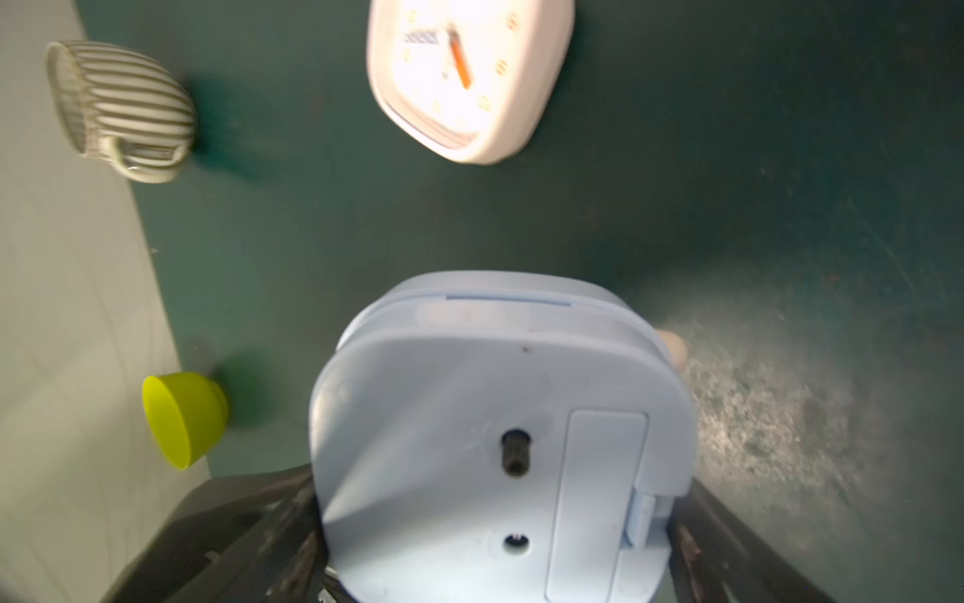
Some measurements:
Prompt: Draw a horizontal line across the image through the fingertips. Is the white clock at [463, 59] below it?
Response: No

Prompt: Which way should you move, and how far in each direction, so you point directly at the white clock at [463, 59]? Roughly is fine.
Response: Left 14 mm, then up 110 mm

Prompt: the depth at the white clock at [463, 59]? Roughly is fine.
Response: 161 mm

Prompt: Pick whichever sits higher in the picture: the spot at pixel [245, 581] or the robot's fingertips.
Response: The robot's fingertips

